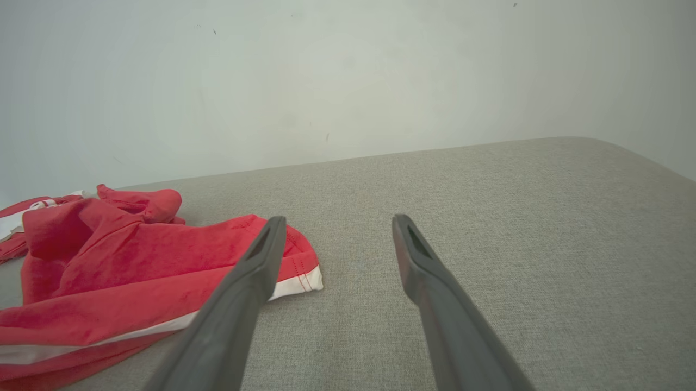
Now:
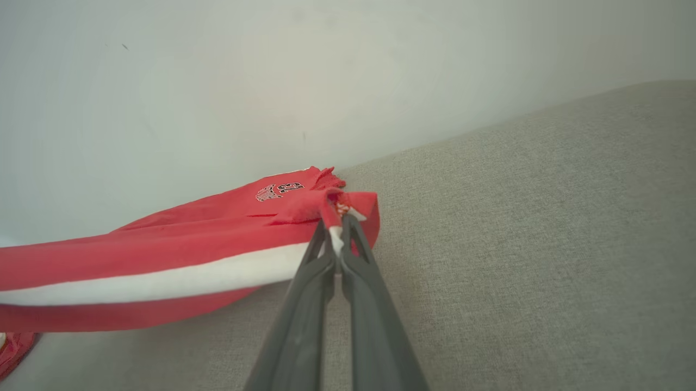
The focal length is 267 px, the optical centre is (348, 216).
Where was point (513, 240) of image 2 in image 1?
[482, 180]
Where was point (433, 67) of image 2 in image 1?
[434, 103]
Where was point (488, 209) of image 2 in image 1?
[468, 169]
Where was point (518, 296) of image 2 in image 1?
[485, 198]
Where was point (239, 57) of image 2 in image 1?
[301, 63]
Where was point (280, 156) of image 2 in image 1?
[305, 145]
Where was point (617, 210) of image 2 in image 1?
[539, 173]
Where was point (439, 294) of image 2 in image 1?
[440, 197]
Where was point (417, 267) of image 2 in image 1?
[426, 188]
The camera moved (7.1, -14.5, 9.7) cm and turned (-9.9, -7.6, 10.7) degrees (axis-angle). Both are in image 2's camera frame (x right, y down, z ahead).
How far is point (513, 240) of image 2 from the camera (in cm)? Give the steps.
Match in image 1: (482, 180)
Lens distortion: small
Without the rotation = (482, 180) rotated by (9.9, 7.6, -10.7) degrees = (523, 95)
Shift in y = 95 − 240 = -145 px
Pixels from centre = 95 − 216 = -121 px
Depth = (focal length × move down − pixels from centre × move ahead) ÷ shift = (267 × (-14.5) − (-121) × 9.7) ÷ (-145) = (-3871.5 − (-1173.7)) ÷ (-145) = -2697.8 ÷ (-145) = 18.6 cm
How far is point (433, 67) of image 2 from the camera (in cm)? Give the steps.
Match in image 1: (434, 103)
Lens distortion: small
Without the rotation = (434, 103) rotated by (9.9, 7.6, -10.7) degrees = (455, 15)
Shift in y = 15 − 67 = -52 px
Pixels from centre = 15 − 216 = -201 px
Depth = (focal length × move down − pixels from centre × move ahead) ÷ shift = (267 × (-14.5) − (-201) × 9.7) ÷ (-52) = (-3871.5 − (-1949.7)) ÷ (-52) = -1921.8 ÷ (-52) = 37.0 cm
